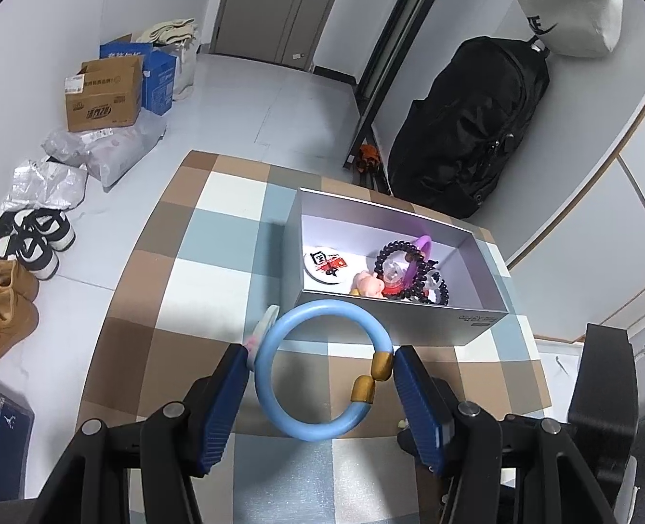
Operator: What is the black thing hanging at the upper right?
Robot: A black bag
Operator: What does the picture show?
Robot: A gripper with two blue-padded fingers is at a blue and gold ring, in front of an open grey box on a checked surface.
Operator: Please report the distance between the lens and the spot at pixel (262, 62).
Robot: 77.1 in
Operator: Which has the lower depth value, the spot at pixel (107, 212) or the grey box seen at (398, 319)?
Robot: the grey box seen at (398, 319)
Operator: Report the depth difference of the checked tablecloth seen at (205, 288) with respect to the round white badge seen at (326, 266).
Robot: -1.7 in
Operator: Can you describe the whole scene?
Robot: A two-fingered gripper is at a blue ring with gold-coloured parts, above a brown, blue and white checked surface. An open grey box behind the ring holds a few trinkets, including dark beads and a round white badge. Around it are a pale tiled floor with shoes, boxes and plastic bags on the left, and a black bag hanging on the right.
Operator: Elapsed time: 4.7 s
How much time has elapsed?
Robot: The elapsed time is 4.7 s.
